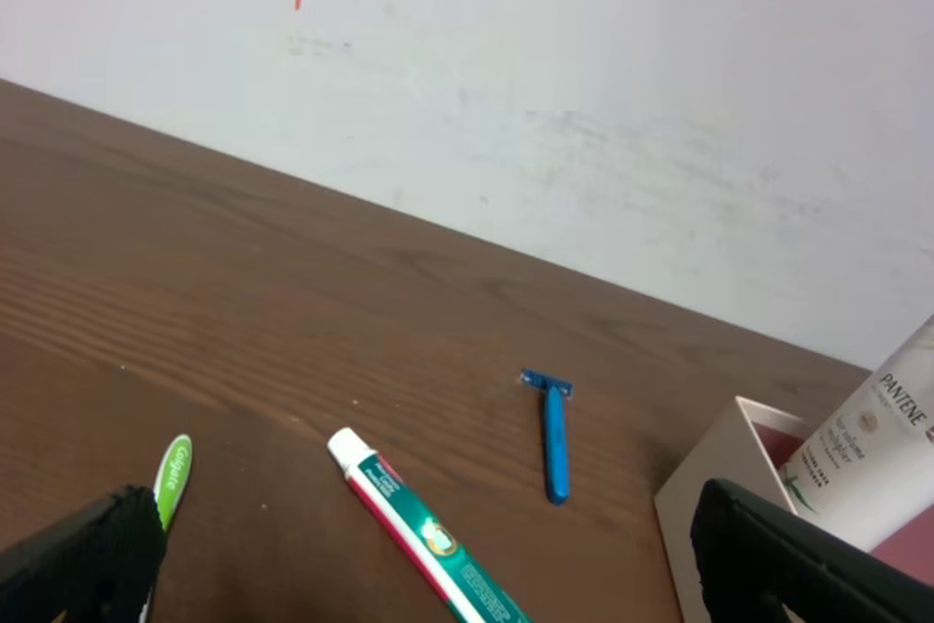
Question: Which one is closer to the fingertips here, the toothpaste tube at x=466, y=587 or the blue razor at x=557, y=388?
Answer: The toothpaste tube

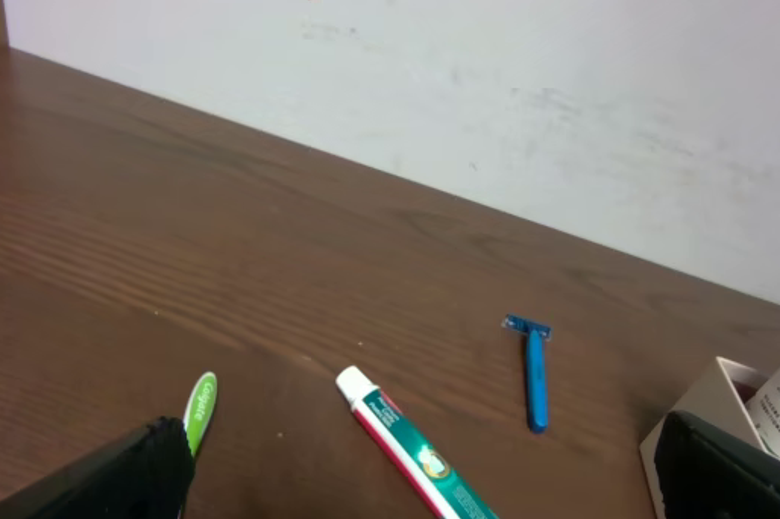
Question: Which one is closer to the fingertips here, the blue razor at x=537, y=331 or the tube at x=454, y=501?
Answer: The tube

